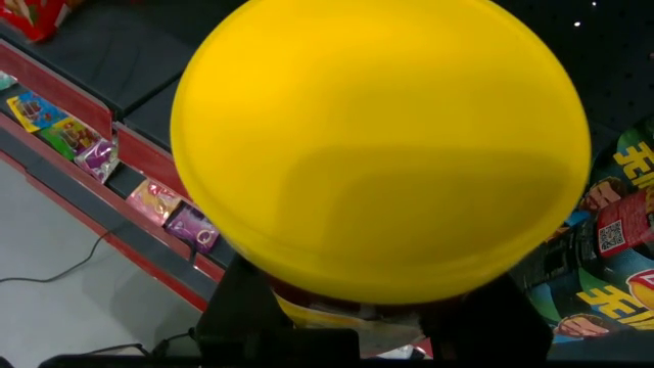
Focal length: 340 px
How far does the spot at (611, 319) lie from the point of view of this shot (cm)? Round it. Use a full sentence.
The depth of the spot at (611, 319) is 20 centimeters.
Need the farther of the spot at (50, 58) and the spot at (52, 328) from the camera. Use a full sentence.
Given the spot at (50, 58) and the spot at (52, 328), the farther one from the lens is the spot at (52, 328).
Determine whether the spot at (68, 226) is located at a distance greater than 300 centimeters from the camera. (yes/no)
no
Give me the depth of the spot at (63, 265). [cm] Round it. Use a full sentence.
The distance between the lens and the spot at (63, 265) is 111 centimeters.
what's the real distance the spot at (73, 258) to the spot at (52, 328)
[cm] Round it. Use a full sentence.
The actual distance between the spot at (73, 258) and the spot at (52, 328) is close to 21 centimeters.
